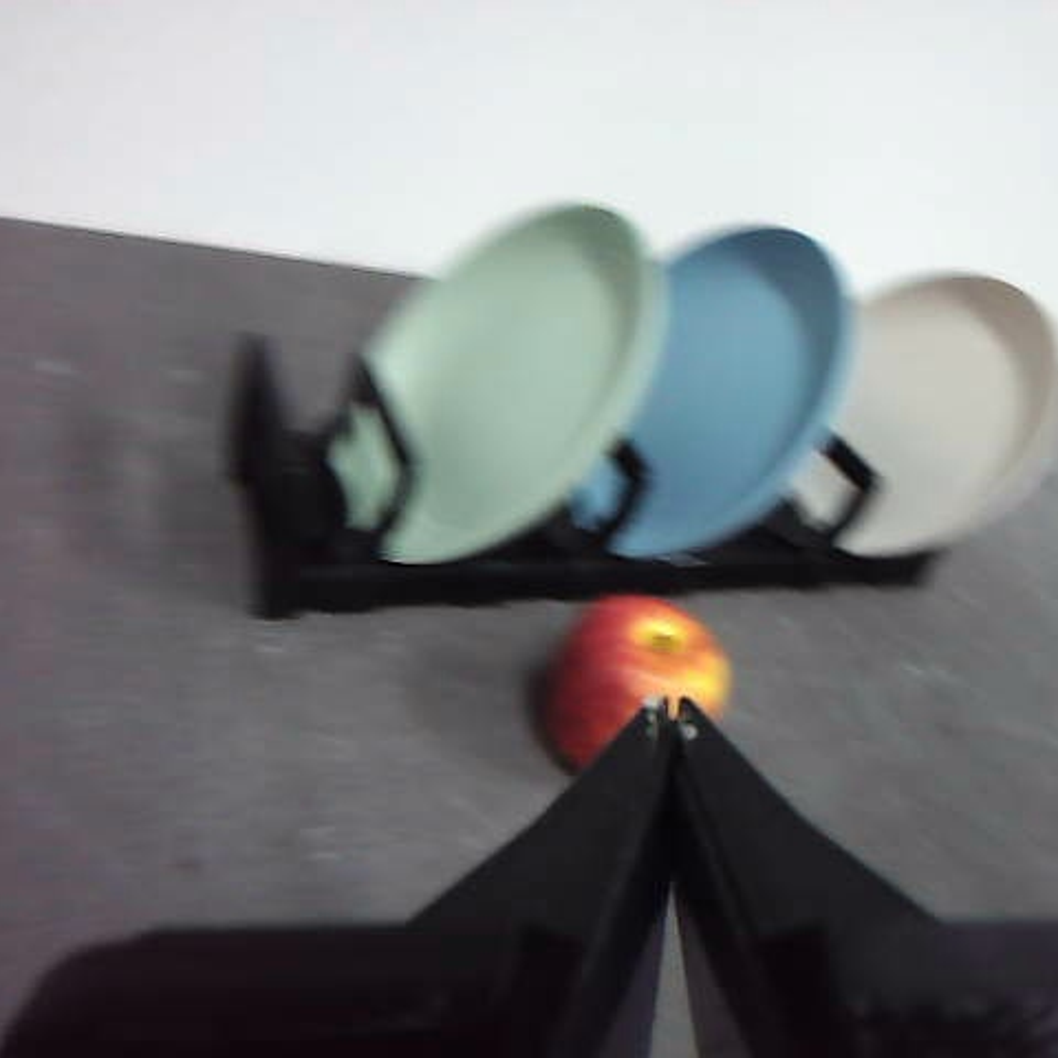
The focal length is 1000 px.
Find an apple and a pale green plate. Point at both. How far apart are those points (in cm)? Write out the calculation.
Apple: pixel (635, 649), depth ≈ 40.4 cm
Pale green plate: pixel (512, 364), depth ≈ 50.2 cm
Gap in the image plane ≈ 14.7 cm
Depth gap = 50.2 - 40.4 = 9.8 cm
Distance = sqrt(gap in the image plane^2 + depth gap^2) = sqrt(14.7^2 + 9.8^2) = 17.7 cm
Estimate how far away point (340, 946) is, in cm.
5.6
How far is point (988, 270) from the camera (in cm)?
108.1
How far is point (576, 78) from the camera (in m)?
0.776
